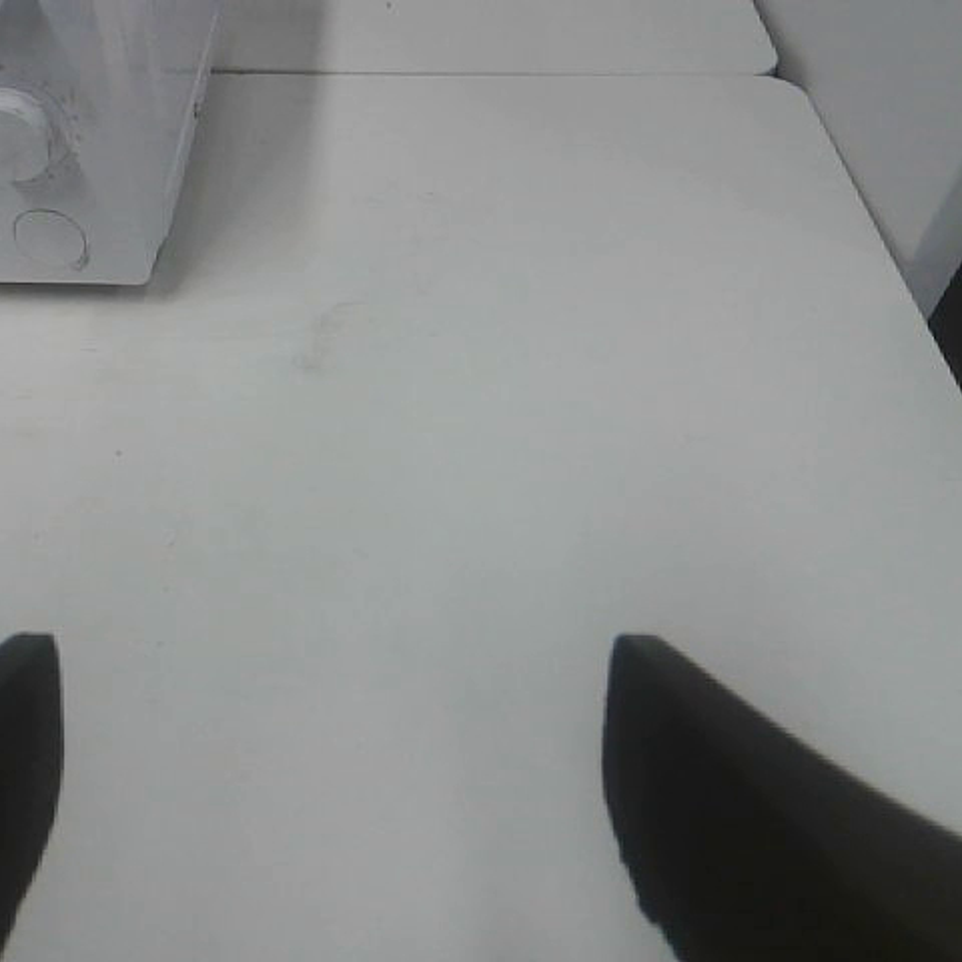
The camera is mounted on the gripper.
Laterally, the microwave @ [39, 151] lies away from the gripper tips by 12.4 cm to the left.
Along the tool axis, the microwave @ [39, 151] sits beyond the tool tip by 36.2 cm.
